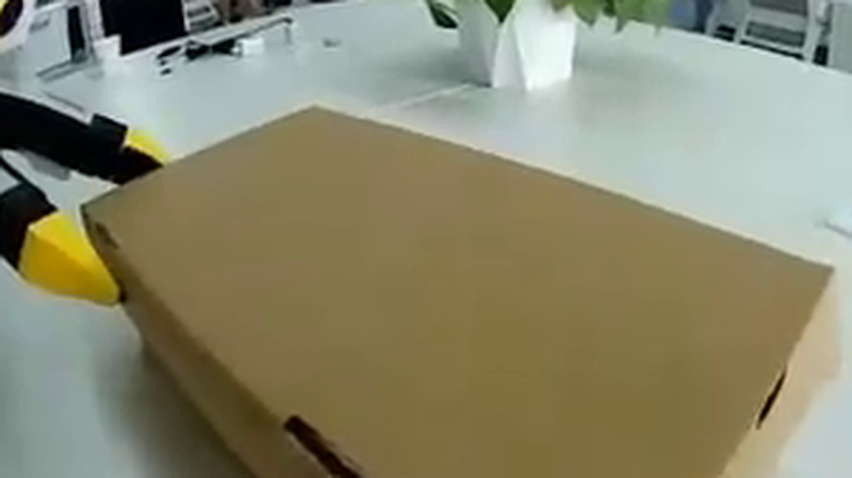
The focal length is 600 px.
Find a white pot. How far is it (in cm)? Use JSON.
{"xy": [522, 52], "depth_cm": 65.2}
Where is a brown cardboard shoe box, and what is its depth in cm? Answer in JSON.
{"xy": [505, 377], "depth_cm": 13.2}
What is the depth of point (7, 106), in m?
0.212
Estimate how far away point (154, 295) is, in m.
0.167
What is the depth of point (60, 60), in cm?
163.1
